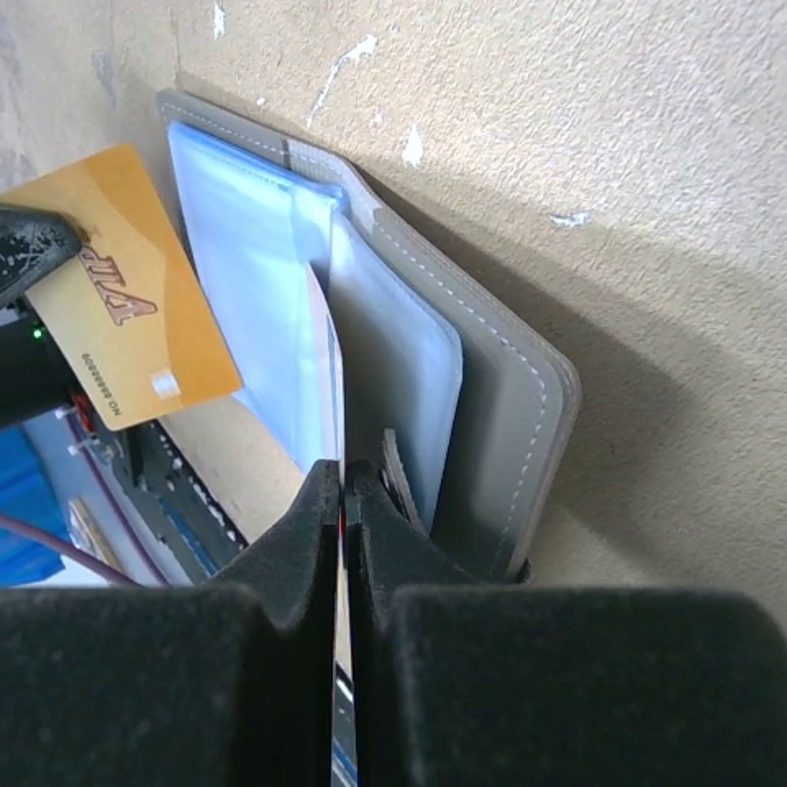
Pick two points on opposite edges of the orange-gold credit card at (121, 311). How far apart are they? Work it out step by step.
True size ≈ 8.4 cm
Edge pixels: (57, 169), (168, 413)
Size in the image = √((168 − 57)² + (413 − 169)²) = 268 px
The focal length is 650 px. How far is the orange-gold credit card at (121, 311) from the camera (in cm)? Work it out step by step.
Distance from the camera = focal length × true size ÷ size in the image = 650 × 8.4 ÷ 268 = 20.4 cm
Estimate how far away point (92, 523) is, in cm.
65.6
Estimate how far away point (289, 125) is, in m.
0.153
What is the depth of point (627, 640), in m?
0.033
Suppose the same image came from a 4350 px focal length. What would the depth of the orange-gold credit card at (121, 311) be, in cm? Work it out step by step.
Distance from the camera = focal length × true size ÷ size in the image = 4350 × 8.4 ÷ 268 = 136.3 cm
